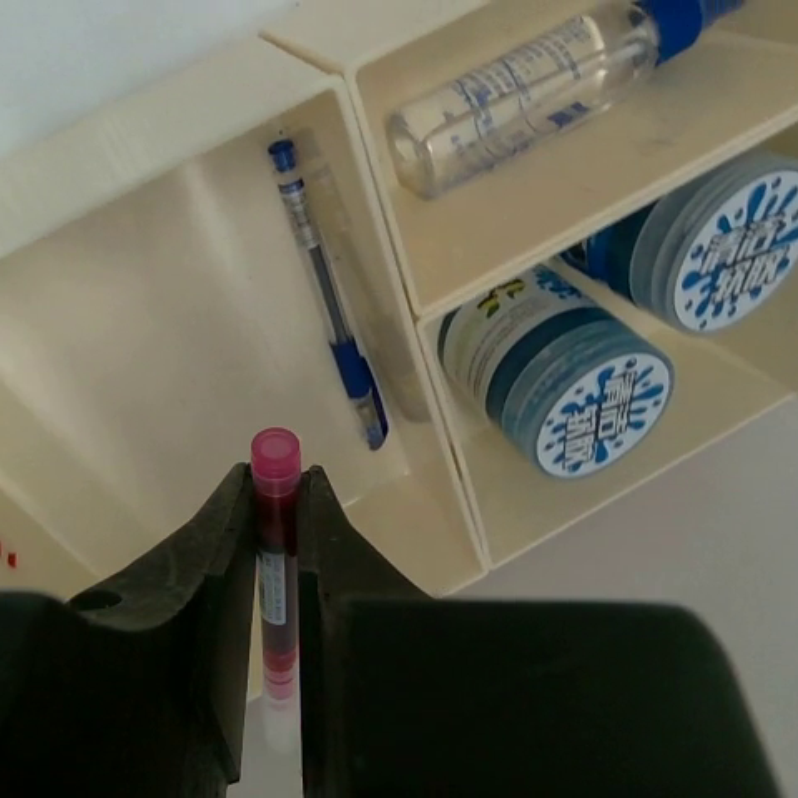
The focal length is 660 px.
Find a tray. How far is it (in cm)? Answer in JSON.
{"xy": [90, 175], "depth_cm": 15.2}
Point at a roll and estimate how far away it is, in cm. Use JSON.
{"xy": [571, 384], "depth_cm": 22.8}
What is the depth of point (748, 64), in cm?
21.5
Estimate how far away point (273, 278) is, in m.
0.245
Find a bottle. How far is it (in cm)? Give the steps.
Pixel: (539, 83)
Edge pixels: (542, 35), (585, 118)
Size in pixels = sqrt((585 - 542)^2 + (118 - 35)^2) = 93 px
Actual size ≈ 3.1 cm
Distance from the camera = focal length * actual size / size in pixels = 660 * 3.1 / 93 = 22.0 cm
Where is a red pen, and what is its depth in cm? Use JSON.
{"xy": [275, 454], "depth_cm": 12.7}
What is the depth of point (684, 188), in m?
0.211
